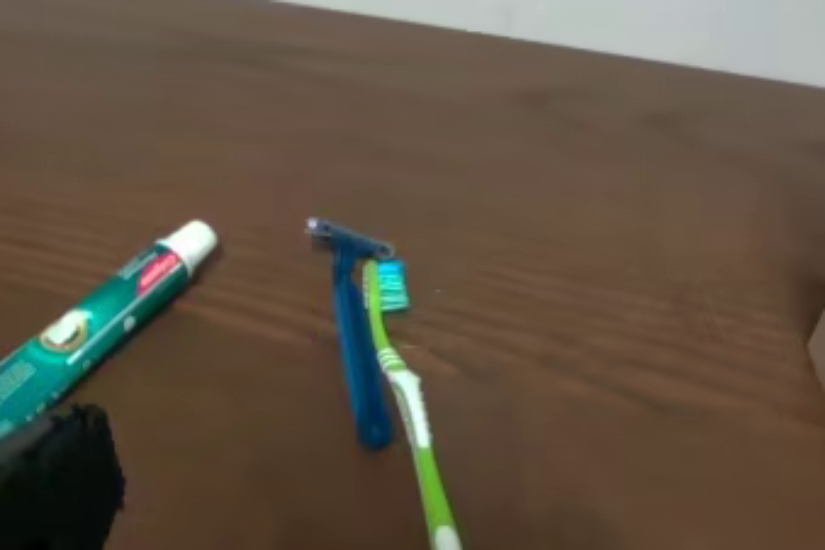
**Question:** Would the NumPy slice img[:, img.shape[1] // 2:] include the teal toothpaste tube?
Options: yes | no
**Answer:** no

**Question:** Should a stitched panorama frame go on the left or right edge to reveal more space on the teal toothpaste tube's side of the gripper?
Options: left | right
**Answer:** left

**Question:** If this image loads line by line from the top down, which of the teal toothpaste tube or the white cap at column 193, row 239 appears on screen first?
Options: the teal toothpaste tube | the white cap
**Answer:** the white cap

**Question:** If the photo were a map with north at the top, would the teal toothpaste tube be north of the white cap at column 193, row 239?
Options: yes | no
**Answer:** no

